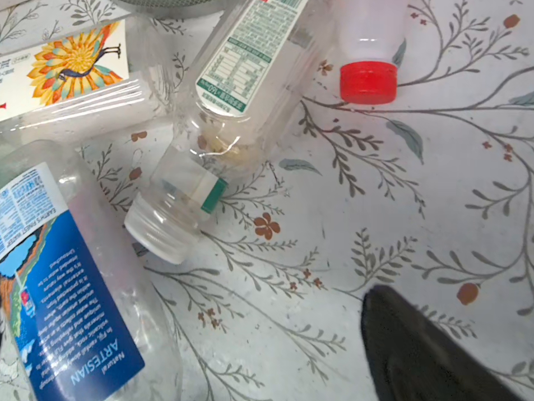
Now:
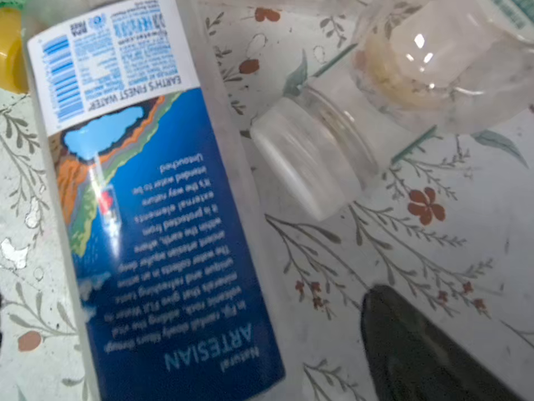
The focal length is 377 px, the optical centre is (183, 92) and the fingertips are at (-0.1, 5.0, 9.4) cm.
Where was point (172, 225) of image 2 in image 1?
[62, 296]
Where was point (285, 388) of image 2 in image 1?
[147, 373]
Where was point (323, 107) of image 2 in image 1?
[155, 191]
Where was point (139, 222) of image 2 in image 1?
[44, 302]
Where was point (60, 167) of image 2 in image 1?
[0, 286]
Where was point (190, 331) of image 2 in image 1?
[82, 356]
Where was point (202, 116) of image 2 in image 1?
[71, 226]
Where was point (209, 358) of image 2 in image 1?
[95, 368]
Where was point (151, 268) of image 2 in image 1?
[54, 327]
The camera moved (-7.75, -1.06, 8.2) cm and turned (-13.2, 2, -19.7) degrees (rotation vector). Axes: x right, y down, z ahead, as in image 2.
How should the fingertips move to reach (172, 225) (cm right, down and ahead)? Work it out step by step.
Same point in image 1: (62, 296)
Lens distortion: small
With the camera's turn undone = (62, 296) rotated by (13.2, -2, 19.7) degrees = (14, 148)
Shift in x = 14 - 172 = -158 px
Pixels from centre = 14 - 183 = -169 px
Depth = (focal length × move right - pixels from centre × move ahead) / shift = (377 × (-7.75) - (-169) × 8.2) / (-158) = (-2921.75 - (-1385.8)) / (-158) = -1535.95 / (-158) = 9.7 cm
Right of the camera ≈ -0.3 cm
Down from the camera ≈ 3.2 cm
Offset = (right, down, depth) - fingertips = (-0.3, 3.2, 9.7) - (-0.1, 5.0, 9.4) = (-0.2, -1.8, 0.3) cm
If I closed now, would that point be between the fingertips? maybe
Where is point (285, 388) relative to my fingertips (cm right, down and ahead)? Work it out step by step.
Same point in image 1: (147, 373)
Lens distortion: small
With the camera's turn undone = (147, 373) rotated by (13.2, -2, 19.7) degrees = (71, 233)
Shift in x = 71 - 285 = -214 px
Pixels from centre = 71 - 183 = -112 px
Depth = (focal length × move right - pixels from centre × move ahead) / shift = (377 × (-7.75) - (-112) × 8.2) / (-214) = (-2921.75 - (-918.4)) / (-214) = -2003.35 / (-214) = 9.4 cm
Right of the camera ≈ 2.5 cm
Down from the camera ≈ 6.9 cm
Offset = (right, down, depth) - fingertips = (2.5, 6.9, 9.4) - (-0.1, 5.0, 9.4) = (2.6, 1.9, 0.0) cm
If I closed now, would that point be between the fingertips? maybe
